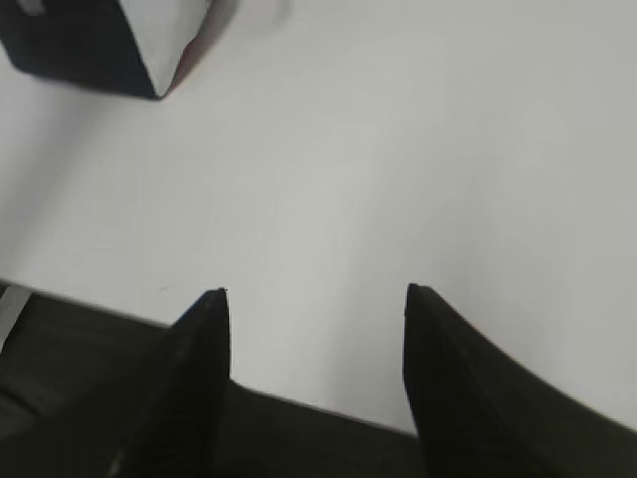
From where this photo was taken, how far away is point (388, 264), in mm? 350 mm, roughly.
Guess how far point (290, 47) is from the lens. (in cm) It's 45 cm away.
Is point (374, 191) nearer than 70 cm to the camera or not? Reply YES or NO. YES
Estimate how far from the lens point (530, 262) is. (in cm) It's roughly 35 cm from the lens.
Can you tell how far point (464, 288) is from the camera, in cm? It's about 34 cm away.
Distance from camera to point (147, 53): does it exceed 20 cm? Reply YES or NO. YES
